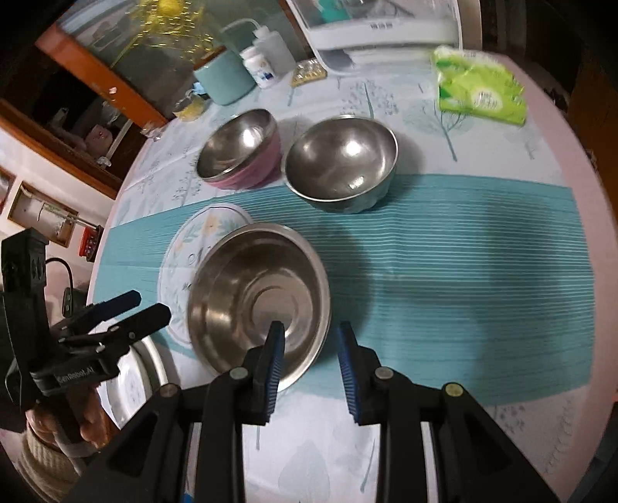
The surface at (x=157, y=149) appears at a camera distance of 52.4 cm.
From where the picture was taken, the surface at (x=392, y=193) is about 22.6 cm away.
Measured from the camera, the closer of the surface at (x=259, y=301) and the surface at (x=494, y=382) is the surface at (x=494, y=382).
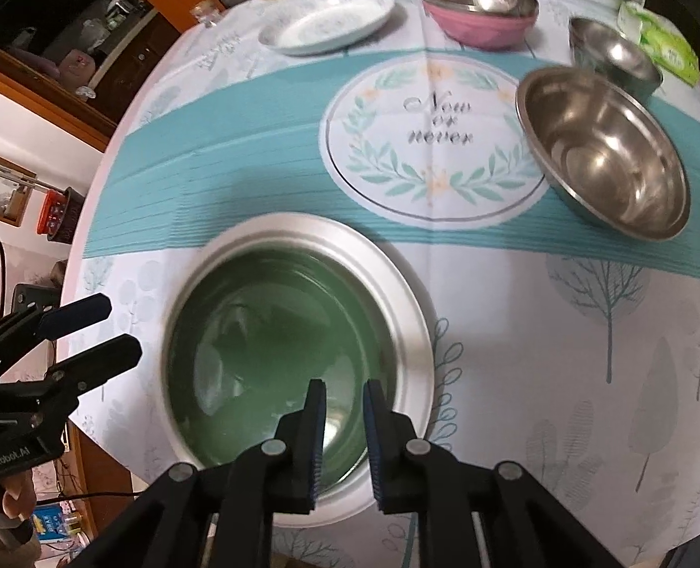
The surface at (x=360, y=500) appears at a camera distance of 15.2 cm.
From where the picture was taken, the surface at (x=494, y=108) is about 20.8 cm away.
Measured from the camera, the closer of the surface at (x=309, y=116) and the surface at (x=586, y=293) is the surface at (x=586, y=293).
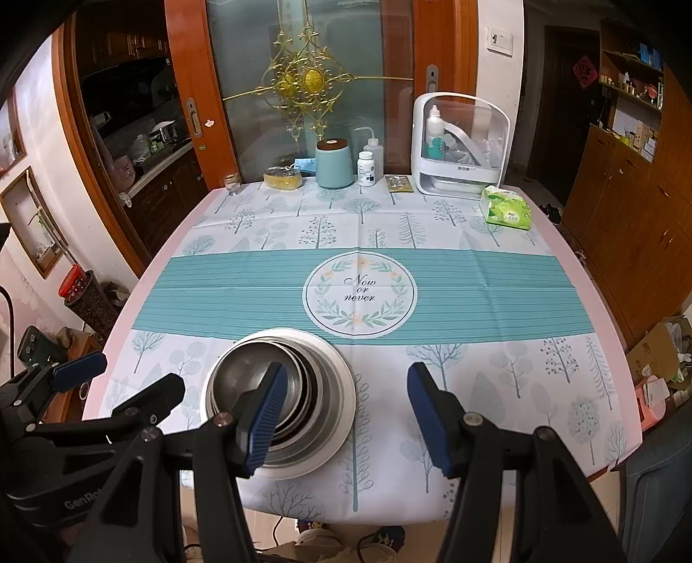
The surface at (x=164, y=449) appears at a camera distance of 6.7 cm.
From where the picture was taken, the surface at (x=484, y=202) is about 59.9 cm away.
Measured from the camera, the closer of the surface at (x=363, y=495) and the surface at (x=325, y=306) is the surface at (x=363, y=495).
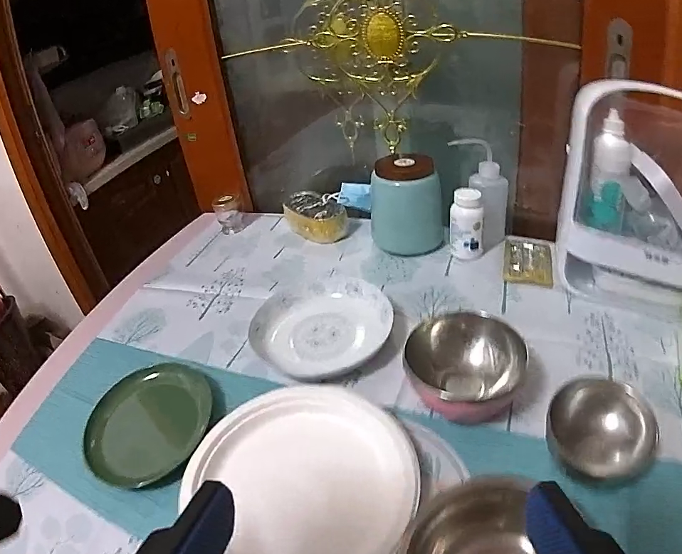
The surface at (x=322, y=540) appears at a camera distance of 32.2 cm.
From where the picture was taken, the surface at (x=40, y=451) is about 44.3 cm away.
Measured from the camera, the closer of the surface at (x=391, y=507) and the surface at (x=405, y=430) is the surface at (x=391, y=507).
